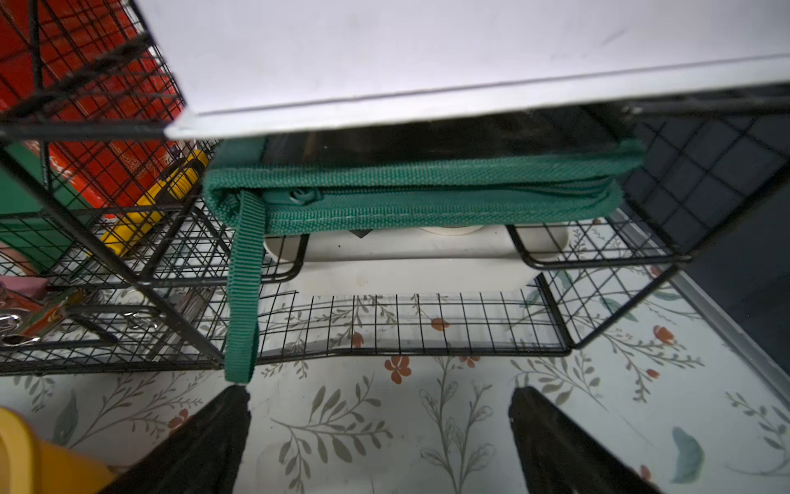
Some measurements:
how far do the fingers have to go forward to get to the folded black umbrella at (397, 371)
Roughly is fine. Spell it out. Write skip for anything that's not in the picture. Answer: skip
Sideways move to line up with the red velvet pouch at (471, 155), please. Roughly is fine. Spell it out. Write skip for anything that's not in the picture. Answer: skip
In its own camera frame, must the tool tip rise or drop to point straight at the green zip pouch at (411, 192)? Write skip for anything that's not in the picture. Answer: up
